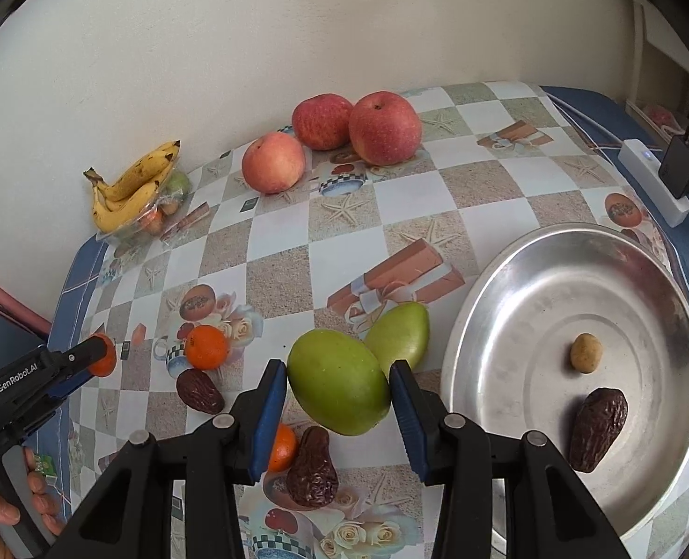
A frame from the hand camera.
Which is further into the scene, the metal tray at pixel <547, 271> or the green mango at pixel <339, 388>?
the metal tray

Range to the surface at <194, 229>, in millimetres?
330 mm

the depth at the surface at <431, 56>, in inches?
12 in

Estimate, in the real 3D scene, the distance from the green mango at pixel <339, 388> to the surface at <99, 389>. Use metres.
0.38 m

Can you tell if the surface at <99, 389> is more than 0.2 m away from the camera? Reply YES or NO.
YES

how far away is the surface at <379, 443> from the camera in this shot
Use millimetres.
164 mm

